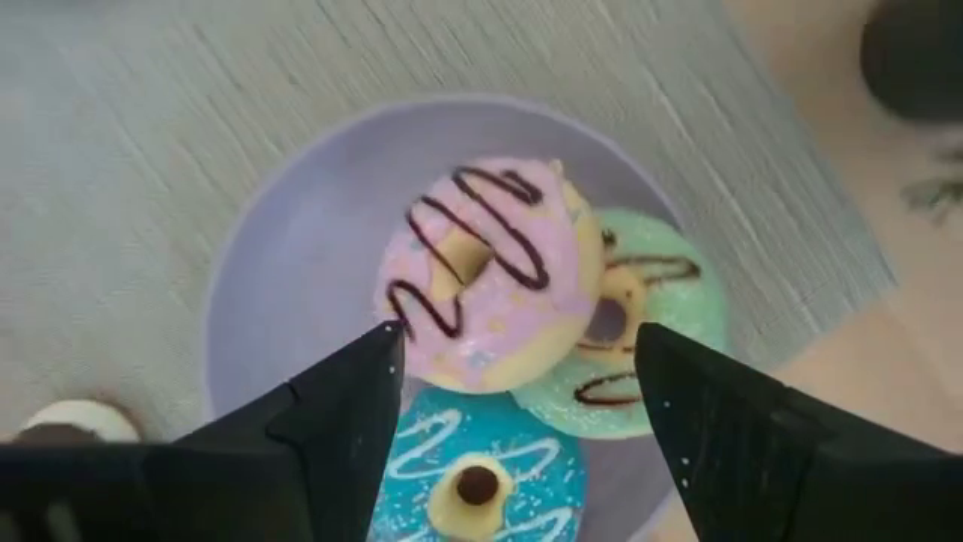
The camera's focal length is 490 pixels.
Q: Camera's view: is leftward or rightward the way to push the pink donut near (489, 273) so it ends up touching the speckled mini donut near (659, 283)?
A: Rightward
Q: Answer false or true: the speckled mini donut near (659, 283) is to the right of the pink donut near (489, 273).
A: True
